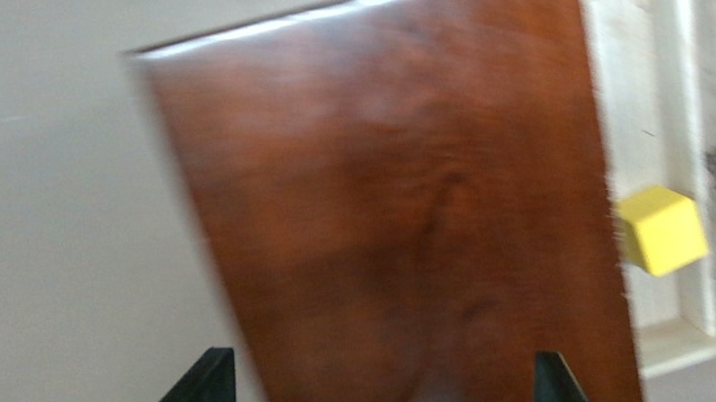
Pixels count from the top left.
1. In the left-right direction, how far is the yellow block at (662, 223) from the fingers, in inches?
7.8 in right.
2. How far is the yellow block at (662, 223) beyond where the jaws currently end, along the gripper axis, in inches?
8.9 in.
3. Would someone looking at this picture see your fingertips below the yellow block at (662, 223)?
Yes.
